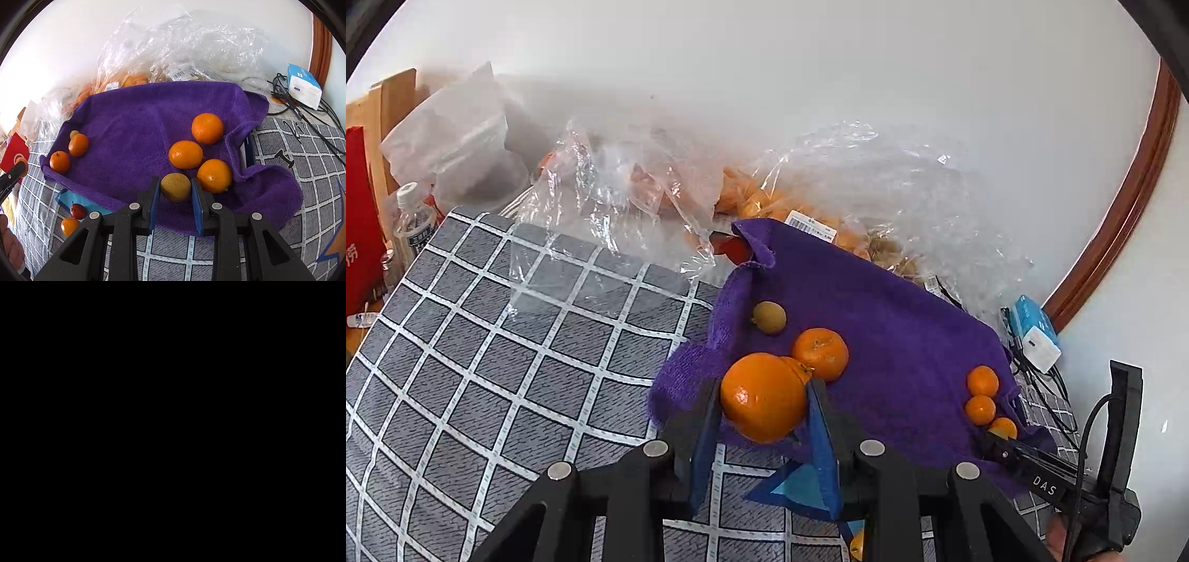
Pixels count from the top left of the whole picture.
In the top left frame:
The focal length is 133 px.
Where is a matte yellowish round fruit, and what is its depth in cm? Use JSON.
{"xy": [176, 187], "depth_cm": 10.3}
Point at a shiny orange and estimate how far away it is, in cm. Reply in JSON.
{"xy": [215, 175], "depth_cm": 11.2}
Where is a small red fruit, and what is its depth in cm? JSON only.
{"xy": [77, 211], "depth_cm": 12.2}
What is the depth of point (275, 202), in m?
0.07
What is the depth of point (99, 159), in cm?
17.9
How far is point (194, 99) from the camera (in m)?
0.21
